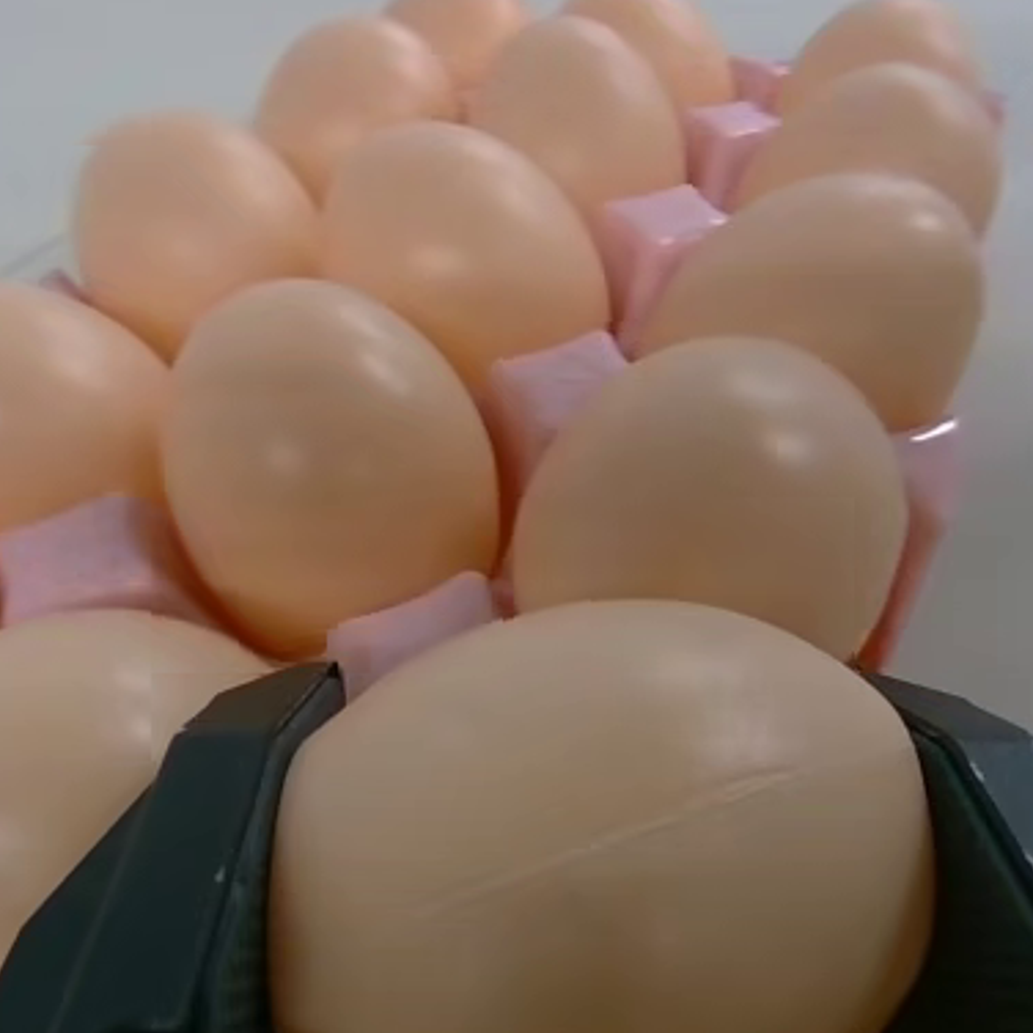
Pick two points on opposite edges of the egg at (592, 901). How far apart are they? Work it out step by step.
Actual span ≈ 4.2 cm
Endpoints: (278, 901), (929, 901)
Apparent span = 929 − 278 = 651 px
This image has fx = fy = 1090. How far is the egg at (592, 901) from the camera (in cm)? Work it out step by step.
Depth = focal length × actual span ÷ apparent span = 1090 × 4.2 ÷ 651 = 7.0 cm
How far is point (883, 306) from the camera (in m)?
0.118
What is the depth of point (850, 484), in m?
0.096
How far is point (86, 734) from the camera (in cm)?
8.9
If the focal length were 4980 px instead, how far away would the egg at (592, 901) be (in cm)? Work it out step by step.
Depth = focal length × actual span ÷ apparent span = 4980 × 4.2 ÷ 651 = 32.1 cm
